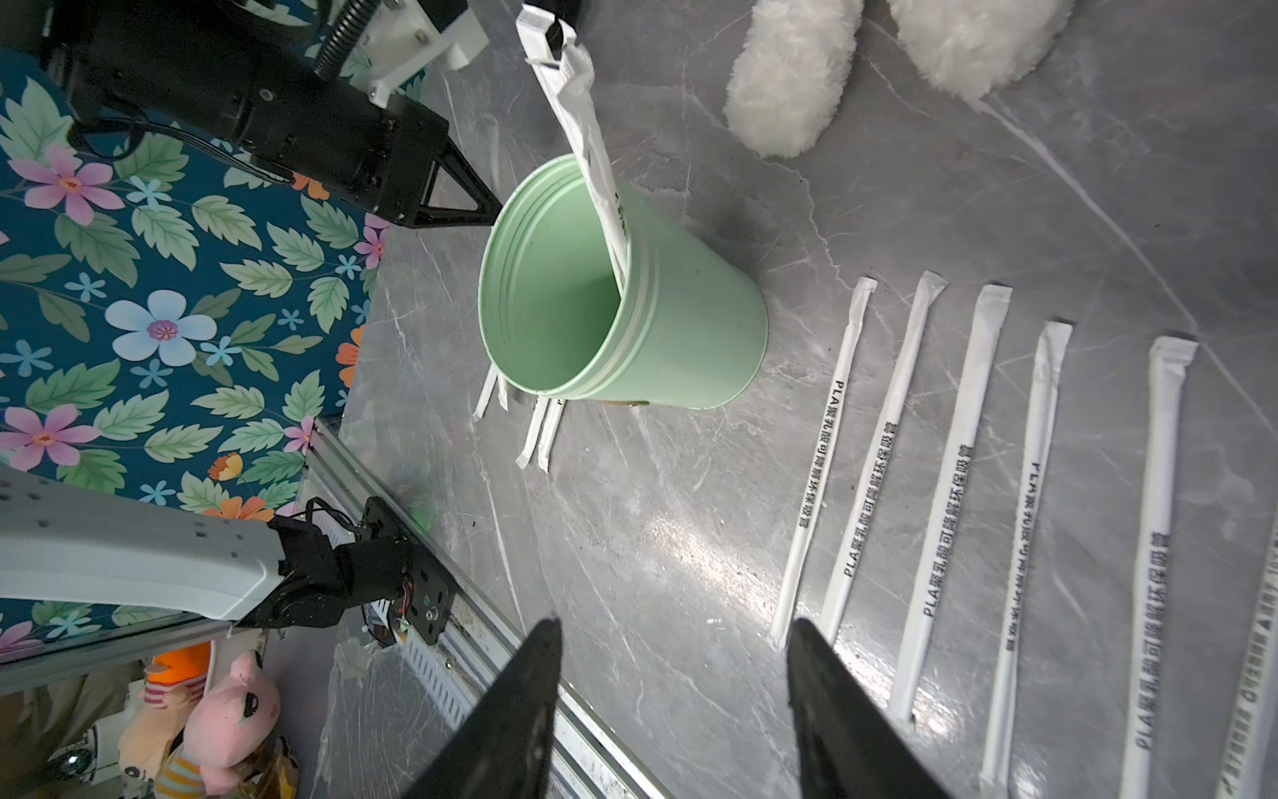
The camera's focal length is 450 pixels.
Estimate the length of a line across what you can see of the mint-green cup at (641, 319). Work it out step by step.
True size ≈ 18.1 cm
Edge pixels: (488, 242), (754, 376)
Size in the image = √((754 − 488)² + (376 − 242)²) = 298 px
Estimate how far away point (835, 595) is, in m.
0.273
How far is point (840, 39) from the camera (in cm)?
25.7
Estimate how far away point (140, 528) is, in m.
0.329
